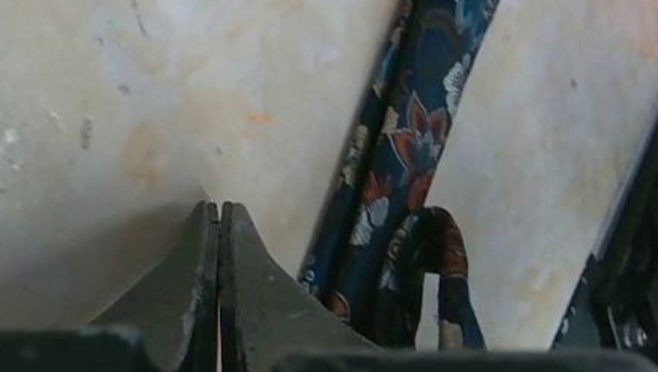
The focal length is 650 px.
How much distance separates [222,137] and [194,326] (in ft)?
0.257

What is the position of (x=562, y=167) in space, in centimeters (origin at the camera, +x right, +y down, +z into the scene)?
(10.9, -0.9, 33.2)

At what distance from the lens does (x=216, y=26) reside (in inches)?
6.01

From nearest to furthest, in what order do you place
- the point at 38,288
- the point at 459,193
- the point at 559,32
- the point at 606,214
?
the point at 38,288, the point at 459,193, the point at 559,32, the point at 606,214

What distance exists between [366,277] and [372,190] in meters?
0.024

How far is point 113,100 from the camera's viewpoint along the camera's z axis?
0.131 metres

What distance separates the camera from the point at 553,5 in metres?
0.320

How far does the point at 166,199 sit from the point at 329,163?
0.197 feet

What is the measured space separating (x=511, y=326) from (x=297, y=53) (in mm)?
170

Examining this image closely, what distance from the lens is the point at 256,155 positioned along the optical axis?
0.545 feet

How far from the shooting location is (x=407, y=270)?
0.198 meters

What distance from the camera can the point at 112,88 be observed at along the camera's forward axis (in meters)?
0.130

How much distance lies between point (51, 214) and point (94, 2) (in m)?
0.044

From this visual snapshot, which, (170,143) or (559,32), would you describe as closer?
(170,143)

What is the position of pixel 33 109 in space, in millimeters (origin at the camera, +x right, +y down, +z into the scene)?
(-56, -14, 117)

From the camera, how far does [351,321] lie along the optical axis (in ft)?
0.604

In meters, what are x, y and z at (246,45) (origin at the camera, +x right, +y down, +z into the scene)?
(-0.021, -0.035, 0.161)

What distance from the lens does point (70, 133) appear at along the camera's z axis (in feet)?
0.403

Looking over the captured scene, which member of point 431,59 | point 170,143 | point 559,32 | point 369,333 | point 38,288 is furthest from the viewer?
point 559,32

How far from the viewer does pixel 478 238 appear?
266mm

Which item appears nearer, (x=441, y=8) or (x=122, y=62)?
(x=122, y=62)

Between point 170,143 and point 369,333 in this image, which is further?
point 369,333
